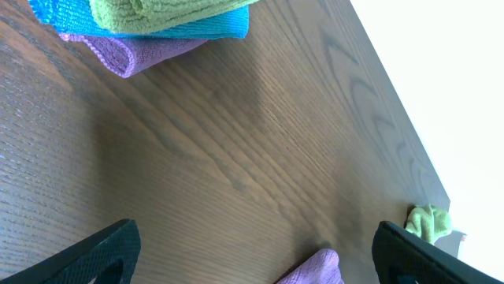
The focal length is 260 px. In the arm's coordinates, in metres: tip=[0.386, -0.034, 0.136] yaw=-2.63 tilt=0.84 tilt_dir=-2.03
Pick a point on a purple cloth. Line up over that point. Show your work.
Purple cloth: pixel (127, 55)
Spot straight below the gripper: (128, 179)
Gap right in the picture ~ -0.009 m
Gap up in the picture ~ 0.091 m
Picture right, in the arm's axes = (cos(yaw), sin(yaw)) = (cos(-2.63), sin(-2.63)) = (-0.872, -0.490)
Picture up, in the arm's axes = (-sin(yaw), cos(yaw)) = (0.490, -0.872)
Move = gap right * picture right + gap up * picture up = -0.009 * (-0.872, -0.490) + 0.091 * (0.490, -0.872) = (0.052, -0.075) m
New position = tip + move = (0.386, -0.034) + (0.052, -0.075) = (0.438, -0.109) m
Distance to move = sqrt(0.052**2 + (-0.075)**2) = 0.091 m
Lined up to begin with (within 0.02 m)? 0.091 >= 0.02, so no
